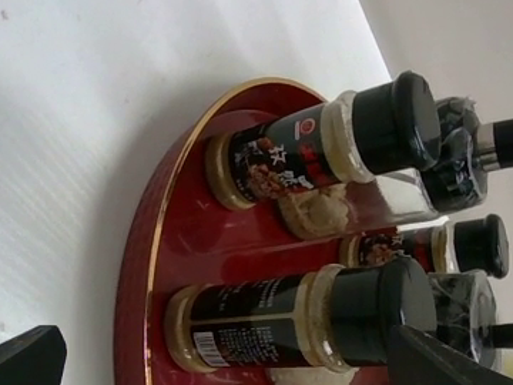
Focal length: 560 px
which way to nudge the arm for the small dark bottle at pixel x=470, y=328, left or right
Right

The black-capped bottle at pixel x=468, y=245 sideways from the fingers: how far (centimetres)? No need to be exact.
Right by 15 cm

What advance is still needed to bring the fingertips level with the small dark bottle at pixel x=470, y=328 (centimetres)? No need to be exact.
6 cm

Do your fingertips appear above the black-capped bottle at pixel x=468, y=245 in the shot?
No

